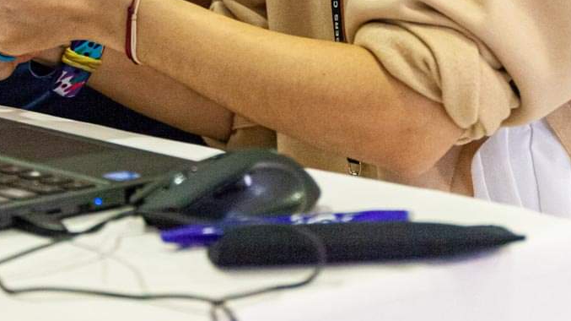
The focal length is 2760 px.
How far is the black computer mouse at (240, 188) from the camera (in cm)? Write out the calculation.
Edge pixels: (138, 208), (320, 190)
True span ≈ 10.2 cm
Span in the image = √((320 - 138)² + (208 - 190)²) = 183 px
Depth = focal length · true span / span in the image = 2760 · 10.2 / 183 = 153.8 cm
